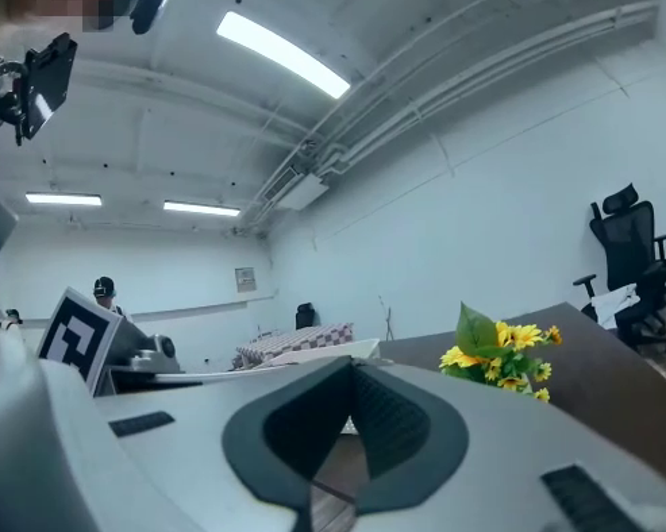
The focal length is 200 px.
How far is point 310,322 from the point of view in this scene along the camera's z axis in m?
3.65

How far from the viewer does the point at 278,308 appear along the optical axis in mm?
4700

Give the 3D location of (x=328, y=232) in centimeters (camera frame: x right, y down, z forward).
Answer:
(-7.2, -55.6, 337.9)

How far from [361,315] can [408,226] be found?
1.47 meters

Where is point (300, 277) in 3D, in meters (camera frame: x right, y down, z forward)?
(-0.641, 0.228, 4.008)

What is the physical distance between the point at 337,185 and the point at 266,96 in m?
1.68

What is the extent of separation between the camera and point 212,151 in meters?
2.47

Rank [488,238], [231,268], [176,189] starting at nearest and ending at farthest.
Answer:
[488,238] → [176,189] → [231,268]

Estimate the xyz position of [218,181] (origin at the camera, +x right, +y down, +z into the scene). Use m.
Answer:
(-1.961, -1.389, 3.059)

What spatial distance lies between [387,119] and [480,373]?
2418 millimetres

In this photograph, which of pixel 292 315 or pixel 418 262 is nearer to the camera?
pixel 418 262

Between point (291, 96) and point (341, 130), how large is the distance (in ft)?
2.52

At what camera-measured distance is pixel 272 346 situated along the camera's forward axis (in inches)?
69.84

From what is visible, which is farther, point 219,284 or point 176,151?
point 219,284

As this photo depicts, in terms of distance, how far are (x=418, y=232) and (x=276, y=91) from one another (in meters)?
2.42

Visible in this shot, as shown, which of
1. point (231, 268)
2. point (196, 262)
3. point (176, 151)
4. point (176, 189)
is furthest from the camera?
point (231, 268)

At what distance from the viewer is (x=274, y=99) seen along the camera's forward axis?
2.00 metres

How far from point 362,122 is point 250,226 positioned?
9.742ft

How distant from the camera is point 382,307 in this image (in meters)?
2.64

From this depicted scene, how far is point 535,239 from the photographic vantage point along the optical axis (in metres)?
1.38

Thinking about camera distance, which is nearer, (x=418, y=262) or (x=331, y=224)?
(x=418, y=262)

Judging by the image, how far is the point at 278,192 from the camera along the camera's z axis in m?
2.95

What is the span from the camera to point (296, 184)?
2.88 metres
